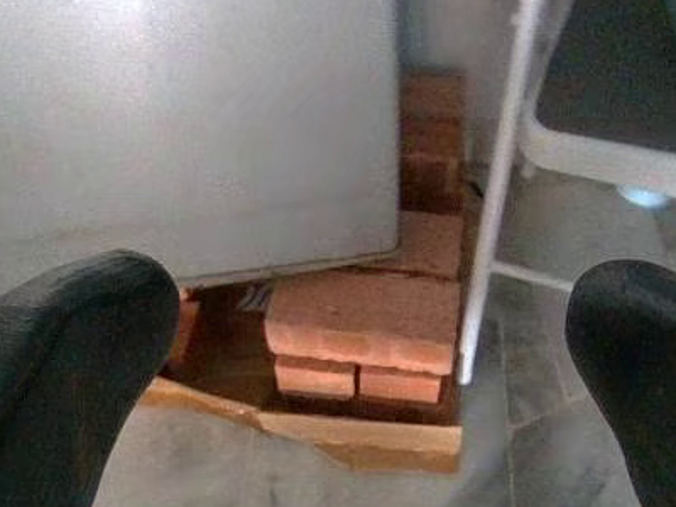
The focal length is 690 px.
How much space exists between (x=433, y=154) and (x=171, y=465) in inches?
19.33

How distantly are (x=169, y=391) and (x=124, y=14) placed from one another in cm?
46.0

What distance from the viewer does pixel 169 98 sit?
53.2 cm

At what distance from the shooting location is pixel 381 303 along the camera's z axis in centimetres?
72.3

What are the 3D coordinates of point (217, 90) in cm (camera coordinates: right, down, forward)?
(-9.5, -12.7, 53.2)

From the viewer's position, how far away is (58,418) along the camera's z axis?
0.07 metres

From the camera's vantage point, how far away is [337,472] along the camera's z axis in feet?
2.61

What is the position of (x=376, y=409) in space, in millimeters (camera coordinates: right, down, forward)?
(42, 175, 769)

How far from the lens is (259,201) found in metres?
0.62

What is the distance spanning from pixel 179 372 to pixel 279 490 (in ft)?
0.60

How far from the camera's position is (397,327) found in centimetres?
70.5

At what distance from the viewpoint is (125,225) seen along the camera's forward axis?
621 mm

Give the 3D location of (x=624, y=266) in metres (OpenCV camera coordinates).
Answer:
(0.041, 0.002, 0.099)

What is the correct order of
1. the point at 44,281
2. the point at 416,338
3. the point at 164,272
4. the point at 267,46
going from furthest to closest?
the point at 416,338
the point at 267,46
the point at 164,272
the point at 44,281

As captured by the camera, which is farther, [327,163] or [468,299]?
[468,299]

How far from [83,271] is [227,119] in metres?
0.48

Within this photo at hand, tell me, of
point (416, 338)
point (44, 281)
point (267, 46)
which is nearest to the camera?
point (44, 281)

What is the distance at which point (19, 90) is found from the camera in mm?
515

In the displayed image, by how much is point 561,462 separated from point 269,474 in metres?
0.34

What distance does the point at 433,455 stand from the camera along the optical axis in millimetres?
758

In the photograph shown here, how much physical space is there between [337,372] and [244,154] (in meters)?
0.28

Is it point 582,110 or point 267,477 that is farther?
point 267,477
